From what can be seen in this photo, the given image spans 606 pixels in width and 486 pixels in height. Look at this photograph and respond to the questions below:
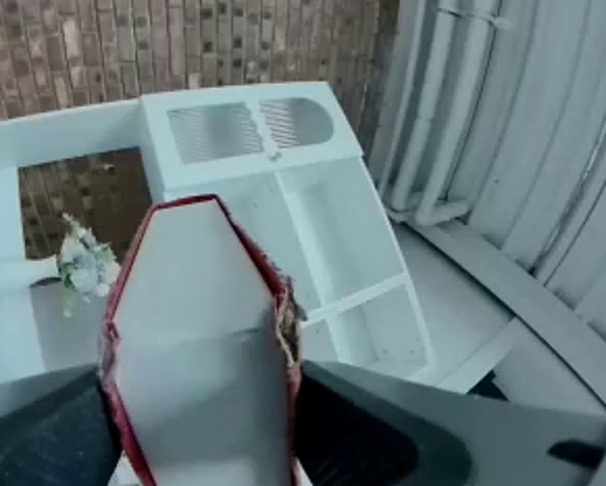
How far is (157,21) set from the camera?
0.886 m

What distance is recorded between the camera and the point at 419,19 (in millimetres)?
1394

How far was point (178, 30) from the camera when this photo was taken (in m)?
0.949

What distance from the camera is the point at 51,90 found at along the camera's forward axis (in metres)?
0.801

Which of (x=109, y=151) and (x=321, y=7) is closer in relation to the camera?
(x=109, y=151)

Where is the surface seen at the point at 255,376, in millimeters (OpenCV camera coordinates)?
(-11, 35, 79)

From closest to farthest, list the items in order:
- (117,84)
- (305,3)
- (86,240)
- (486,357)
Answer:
(86,240) → (117,84) → (305,3) → (486,357)

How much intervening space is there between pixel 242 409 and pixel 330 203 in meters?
1.196

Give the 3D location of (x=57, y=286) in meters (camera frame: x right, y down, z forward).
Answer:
(-1.123, 0.237, 1.174)

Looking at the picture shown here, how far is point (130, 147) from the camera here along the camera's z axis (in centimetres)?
97.3

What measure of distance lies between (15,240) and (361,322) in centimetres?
129.0

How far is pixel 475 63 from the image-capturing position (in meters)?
1.286

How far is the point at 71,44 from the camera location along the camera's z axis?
75.8cm

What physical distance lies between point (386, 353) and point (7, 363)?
124.1cm

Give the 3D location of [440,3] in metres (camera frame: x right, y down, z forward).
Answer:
(0.723, -1.088, 1.278)

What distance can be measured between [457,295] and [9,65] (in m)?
2.366

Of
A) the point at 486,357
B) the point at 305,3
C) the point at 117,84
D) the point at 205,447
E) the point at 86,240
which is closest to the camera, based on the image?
the point at 205,447

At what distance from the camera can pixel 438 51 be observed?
1.377m

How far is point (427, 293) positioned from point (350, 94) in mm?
1157

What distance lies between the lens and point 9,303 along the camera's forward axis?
25.56 inches

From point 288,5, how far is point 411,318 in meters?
1.295

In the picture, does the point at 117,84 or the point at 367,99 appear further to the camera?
the point at 367,99

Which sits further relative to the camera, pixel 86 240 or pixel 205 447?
pixel 86 240
